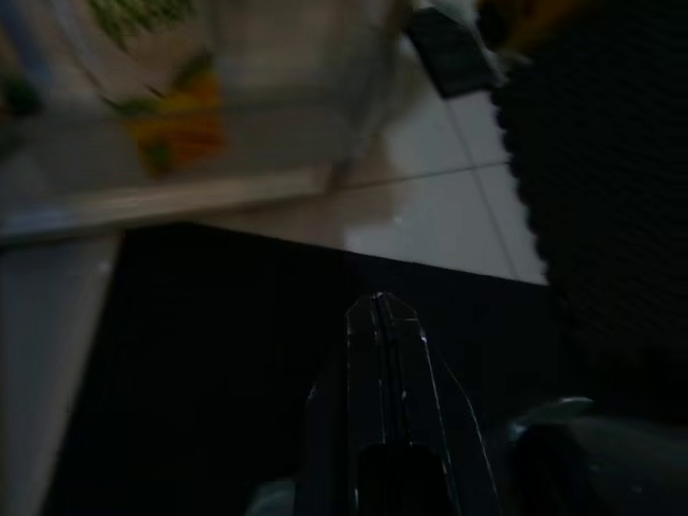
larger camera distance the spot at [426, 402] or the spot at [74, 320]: The spot at [74, 320]
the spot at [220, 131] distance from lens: 34.7 centimetres
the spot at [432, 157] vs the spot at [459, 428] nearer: The spot at [459, 428]
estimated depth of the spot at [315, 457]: 6.9 centimetres
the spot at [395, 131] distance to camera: 82.4 centimetres
